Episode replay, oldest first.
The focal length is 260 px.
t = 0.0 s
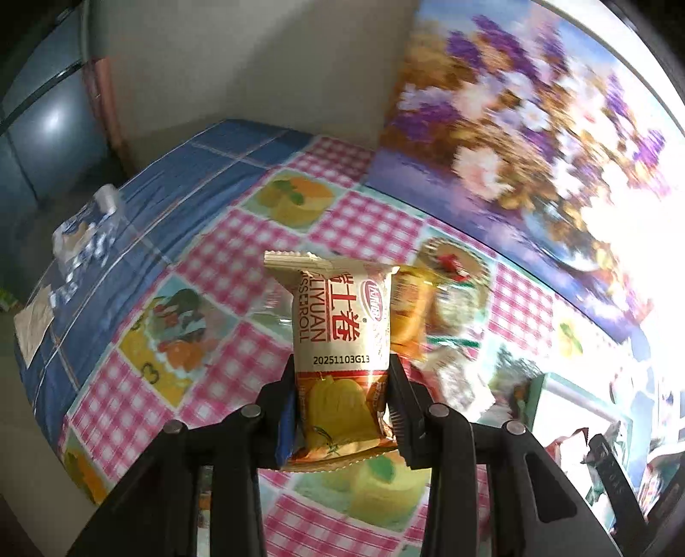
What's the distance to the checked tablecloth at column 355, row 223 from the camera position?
Roughly 34.8 centimetres from the viewpoint.
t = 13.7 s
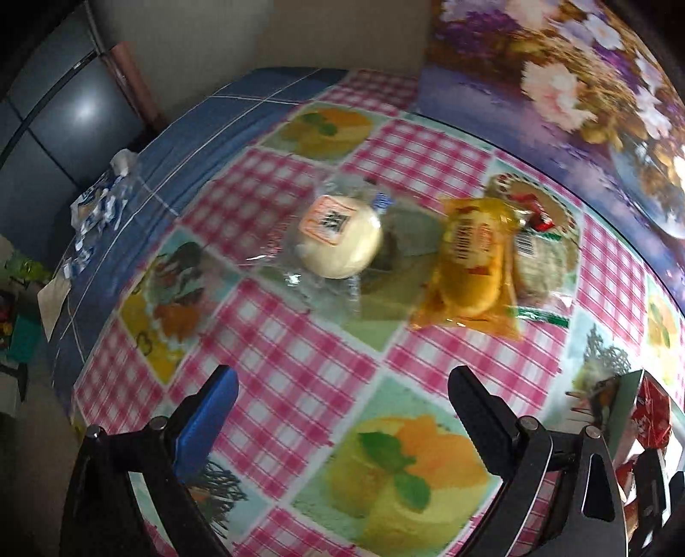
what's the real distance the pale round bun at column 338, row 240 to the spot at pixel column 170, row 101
Estimated: 126.2 centimetres.
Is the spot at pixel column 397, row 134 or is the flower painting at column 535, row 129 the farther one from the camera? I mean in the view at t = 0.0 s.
The spot at pixel column 397, row 134 is farther.
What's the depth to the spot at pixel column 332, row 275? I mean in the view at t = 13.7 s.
Maybe 16.6 centimetres.
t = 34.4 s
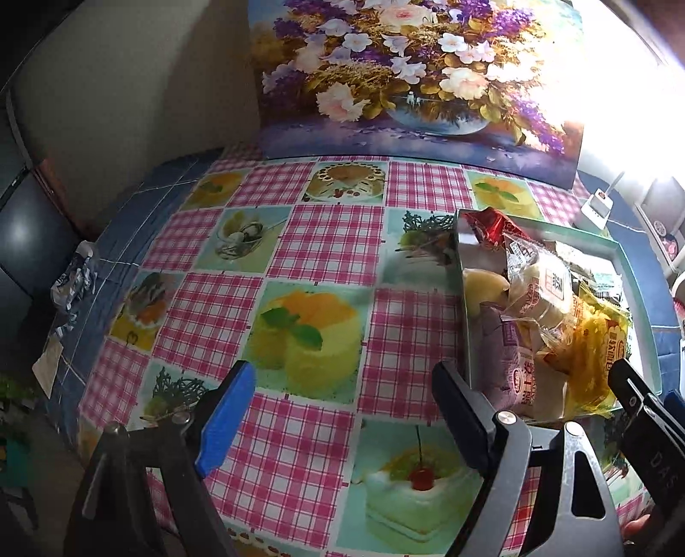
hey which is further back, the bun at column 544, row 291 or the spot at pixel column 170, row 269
I'd go with the spot at pixel column 170, row 269.
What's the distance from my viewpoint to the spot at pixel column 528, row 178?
Depth: 35.1 centimetres.
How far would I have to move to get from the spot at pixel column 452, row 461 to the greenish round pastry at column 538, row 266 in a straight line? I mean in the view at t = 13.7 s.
That's roughly 15.0 centimetres.
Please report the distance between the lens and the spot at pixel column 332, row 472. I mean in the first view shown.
Somewhere near 19.6 centimetres.
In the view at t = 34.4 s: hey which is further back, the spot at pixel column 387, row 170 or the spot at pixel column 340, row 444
the spot at pixel column 387, row 170
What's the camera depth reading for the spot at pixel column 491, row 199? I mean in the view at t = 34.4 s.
The spot at pixel column 491, row 199 sits about 32.4 centimetres away.
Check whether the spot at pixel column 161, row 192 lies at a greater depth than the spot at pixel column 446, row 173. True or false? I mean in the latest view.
true
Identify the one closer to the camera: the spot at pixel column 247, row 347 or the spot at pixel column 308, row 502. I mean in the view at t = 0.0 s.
Going with the spot at pixel column 308, row 502.
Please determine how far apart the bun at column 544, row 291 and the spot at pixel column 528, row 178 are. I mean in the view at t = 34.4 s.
Around 33.5 centimetres.
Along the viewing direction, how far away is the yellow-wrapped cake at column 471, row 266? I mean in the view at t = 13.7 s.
13.8 centimetres, roughly.
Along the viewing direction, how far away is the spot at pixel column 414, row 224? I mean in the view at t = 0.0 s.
36.0 centimetres or so.
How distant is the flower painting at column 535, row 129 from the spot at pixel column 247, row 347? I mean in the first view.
They're about 44.0 centimetres apart.
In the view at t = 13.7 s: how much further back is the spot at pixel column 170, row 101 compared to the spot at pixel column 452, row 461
About 60.5 centimetres further away.
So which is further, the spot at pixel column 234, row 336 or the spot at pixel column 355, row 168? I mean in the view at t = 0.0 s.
Looks like the spot at pixel column 355, row 168.
